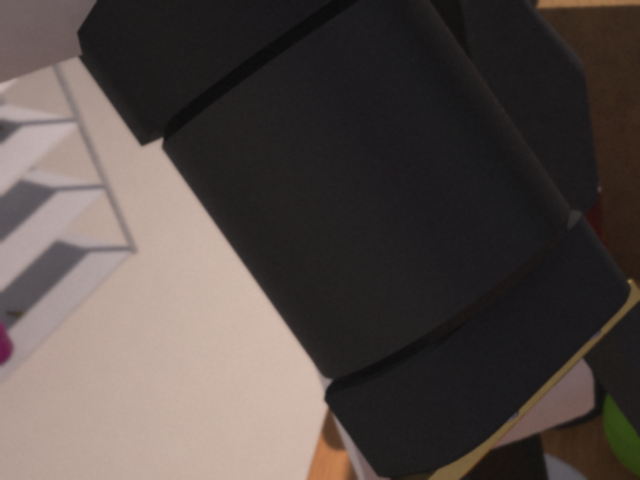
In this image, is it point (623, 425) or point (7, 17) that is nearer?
point (7, 17)

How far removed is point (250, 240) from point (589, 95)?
1.826 feet

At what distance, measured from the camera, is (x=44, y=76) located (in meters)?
2.906

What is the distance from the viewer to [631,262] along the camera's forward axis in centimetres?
89.7

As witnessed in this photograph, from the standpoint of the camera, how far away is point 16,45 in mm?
295

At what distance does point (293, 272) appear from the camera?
0.980ft

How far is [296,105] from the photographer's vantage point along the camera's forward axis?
0.934 feet

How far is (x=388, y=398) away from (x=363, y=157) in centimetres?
5.5

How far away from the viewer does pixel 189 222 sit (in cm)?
233.4

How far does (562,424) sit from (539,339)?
1.730ft

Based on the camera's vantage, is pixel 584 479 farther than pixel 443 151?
Yes

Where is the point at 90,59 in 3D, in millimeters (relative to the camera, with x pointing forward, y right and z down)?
(306, -54, -42)

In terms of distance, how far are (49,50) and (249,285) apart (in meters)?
1.855

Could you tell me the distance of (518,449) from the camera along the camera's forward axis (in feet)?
2.104

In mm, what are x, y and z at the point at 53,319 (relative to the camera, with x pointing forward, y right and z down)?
(2193, -449, 134)

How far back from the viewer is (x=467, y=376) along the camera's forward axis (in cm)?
29.4

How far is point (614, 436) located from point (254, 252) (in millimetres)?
490

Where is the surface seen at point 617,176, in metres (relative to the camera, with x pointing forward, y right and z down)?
(0.853, 0.195, -0.042)

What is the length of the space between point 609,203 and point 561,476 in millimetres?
211

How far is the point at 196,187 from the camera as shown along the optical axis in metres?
0.310
